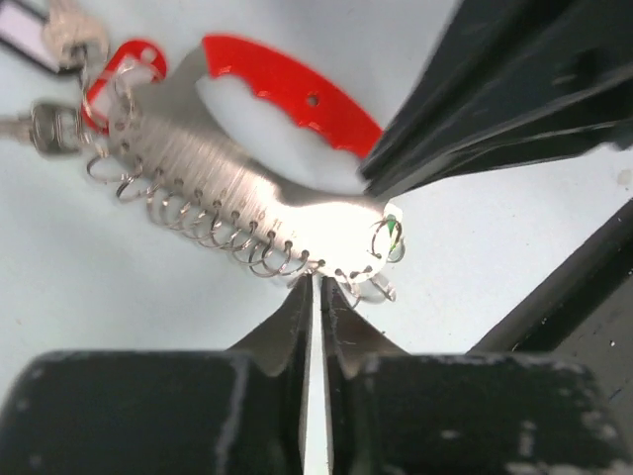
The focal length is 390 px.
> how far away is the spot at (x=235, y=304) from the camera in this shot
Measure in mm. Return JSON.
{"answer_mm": 202}
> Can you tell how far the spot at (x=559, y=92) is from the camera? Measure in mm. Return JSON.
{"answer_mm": 89}
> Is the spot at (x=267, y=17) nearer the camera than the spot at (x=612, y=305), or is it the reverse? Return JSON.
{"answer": "spot at (x=267, y=17)"}
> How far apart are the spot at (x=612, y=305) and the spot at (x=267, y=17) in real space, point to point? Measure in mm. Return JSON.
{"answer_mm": 288}
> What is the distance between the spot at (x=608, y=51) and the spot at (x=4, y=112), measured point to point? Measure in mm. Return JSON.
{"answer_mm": 219}
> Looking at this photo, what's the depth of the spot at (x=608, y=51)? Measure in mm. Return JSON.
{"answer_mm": 80}
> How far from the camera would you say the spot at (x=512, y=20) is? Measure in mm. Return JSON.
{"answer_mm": 96}
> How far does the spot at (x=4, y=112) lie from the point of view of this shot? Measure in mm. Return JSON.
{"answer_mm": 169}
